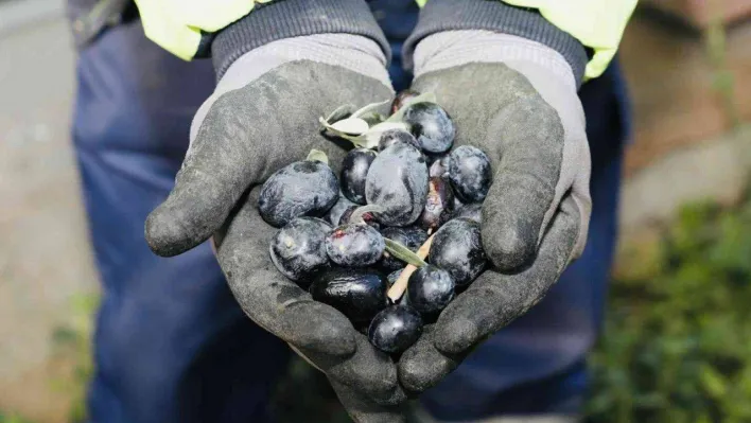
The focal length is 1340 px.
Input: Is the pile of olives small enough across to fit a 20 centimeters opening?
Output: Yes.
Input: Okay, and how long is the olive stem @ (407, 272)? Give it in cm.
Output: 2.8 centimeters.
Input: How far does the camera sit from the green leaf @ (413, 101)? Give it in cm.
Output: 53.6 centimeters.
